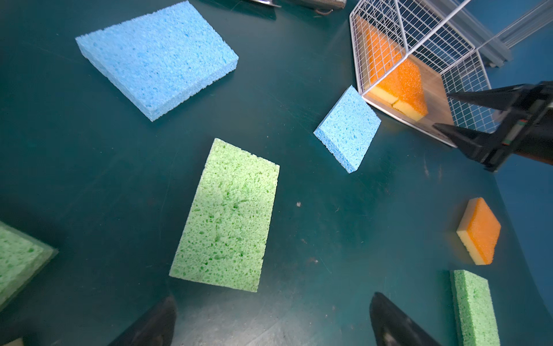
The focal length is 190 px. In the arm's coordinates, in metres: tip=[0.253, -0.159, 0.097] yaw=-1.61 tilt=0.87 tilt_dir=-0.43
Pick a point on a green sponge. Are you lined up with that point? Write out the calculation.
Green sponge: pixel (219, 254)
Where the gripper would land if lowered vertically: (235, 284)
Gap right in the picture ≈ -0.014 m
Gap up in the picture ≈ 0.021 m
Picture right, in the arm's axes = (cos(yaw), sin(yaw)) = (cos(-1.61), sin(-1.61)) = (-0.039, -0.999)
Picture up, in the arm's axes = (-sin(yaw), cos(yaw)) = (0.999, -0.039)
Move = gap right · picture right + gap up · picture up = -0.014 · (-0.039, -0.999) + 0.021 · (0.999, -0.039) = (0.022, 0.013) m
Target = tip + move = (0.253, -0.159) + (0.022, 0.013) = (0.275, -0.146) m
Length of the move = √(0.022² + 0.013²) = 0.026 m
Lined up (within 0.02 m)? 0.026 ≥ 0.02, so no
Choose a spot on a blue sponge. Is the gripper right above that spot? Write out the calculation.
Blue sponge: pixel (162, 54)
Where the gripper would land if lowered vertically: (235, 284)
Gap right in the picture ≈ -0.079 m
Gap up in the picture ≈ 0.185 m
Picture right, in the arm's axes = (cos(yaw), sin(yaw)) = (cos(-1.61), sin(-1.61)) = (-0.039, -0.999)
Picture up, in the arm's axes = (-sin(yaw), cos(yaw)) = (0.999, -0.039)
Move = gap right · picture right + gap up · picture up = -0.079 · (-0.039, -0.999) + 0.185 · (0.999, -0.039) = (0.188, 0.072) m
Target = tip + move = (0.253, -0.159) + (0.188, 0.072) = (0.441, -0.087) m
Length of the move = √(0.188² + 0.072²) = 0.201 m
Lined up (within 0.02 m)? 0.201 ≥ 0.02, so no
